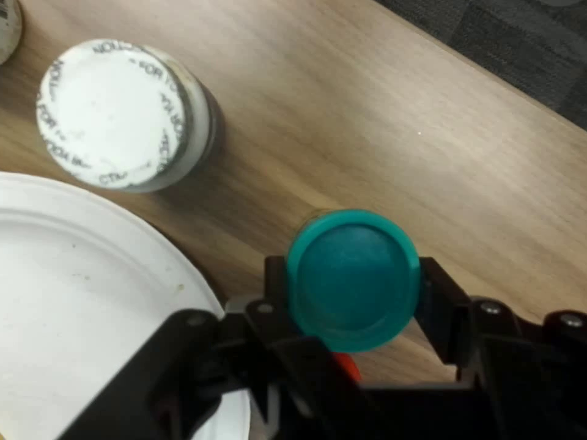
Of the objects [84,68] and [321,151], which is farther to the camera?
[321,151]

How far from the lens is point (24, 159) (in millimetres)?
198

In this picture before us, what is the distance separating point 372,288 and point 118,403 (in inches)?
4.00

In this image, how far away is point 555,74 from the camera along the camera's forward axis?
1.273m

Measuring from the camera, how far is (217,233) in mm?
210

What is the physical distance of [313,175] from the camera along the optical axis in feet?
0.683

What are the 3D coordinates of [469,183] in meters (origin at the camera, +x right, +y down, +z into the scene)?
(0.081, -0.017, 0.213)

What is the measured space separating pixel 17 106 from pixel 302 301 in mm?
153

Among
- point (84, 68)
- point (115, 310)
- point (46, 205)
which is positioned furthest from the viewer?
point (115, 310)

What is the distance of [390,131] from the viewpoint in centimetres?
20.7

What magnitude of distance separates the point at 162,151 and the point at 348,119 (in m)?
0.107

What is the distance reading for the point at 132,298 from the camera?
0.692ft

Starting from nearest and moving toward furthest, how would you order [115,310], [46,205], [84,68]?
1. [84,68]
2. [46,205]
3. [115,310]

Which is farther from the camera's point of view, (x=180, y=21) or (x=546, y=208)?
(x=546, y=208)

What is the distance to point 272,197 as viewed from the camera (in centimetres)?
20.9

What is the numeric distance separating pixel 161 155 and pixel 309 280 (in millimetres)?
72

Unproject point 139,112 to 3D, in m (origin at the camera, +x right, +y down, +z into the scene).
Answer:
(-0.041, -0.029, 0.118)

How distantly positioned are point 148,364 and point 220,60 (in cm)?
14.2

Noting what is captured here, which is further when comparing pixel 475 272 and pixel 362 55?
pixel 475 272

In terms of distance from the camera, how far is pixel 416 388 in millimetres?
97

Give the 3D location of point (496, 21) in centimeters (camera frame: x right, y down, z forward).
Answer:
(54.0, -53.3, 123.5)

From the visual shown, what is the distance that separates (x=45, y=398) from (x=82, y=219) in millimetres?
99

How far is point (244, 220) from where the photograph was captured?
210 millimetres
